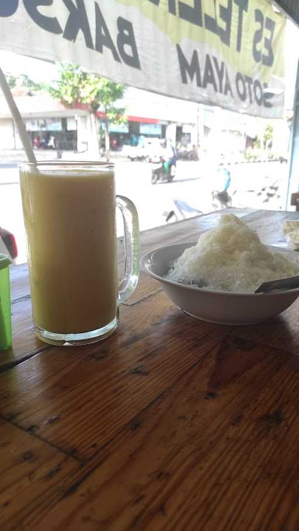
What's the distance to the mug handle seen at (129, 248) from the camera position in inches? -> 16.1 inches.
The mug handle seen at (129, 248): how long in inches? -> 3.1 inches.
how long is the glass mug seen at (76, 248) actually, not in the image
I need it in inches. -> 5.5 inches.
